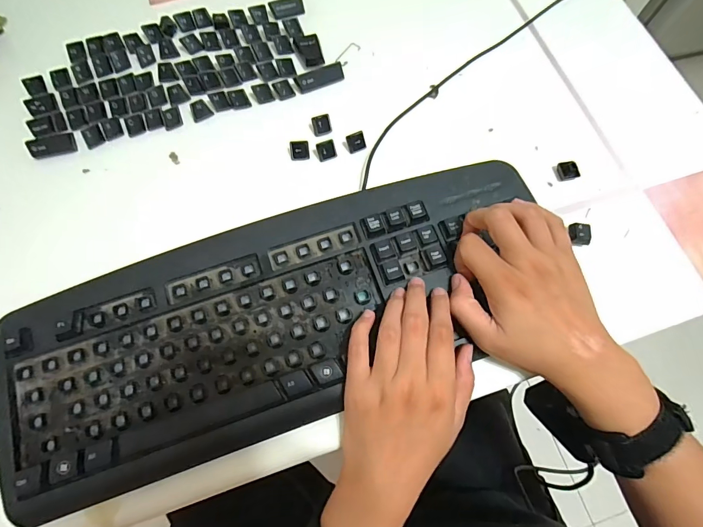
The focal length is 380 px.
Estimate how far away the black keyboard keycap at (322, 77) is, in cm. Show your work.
Edge pixels: (296, 86), (342, 69)
Physical size: about 5.1 cm
Size in the image = sqrt((342 - 296)^2 + (86 - 69)^2) = 49 px
Distance from the camera = focal length * physical size / size in the image = 380 * 5.1 / 49 = 39.6 cm
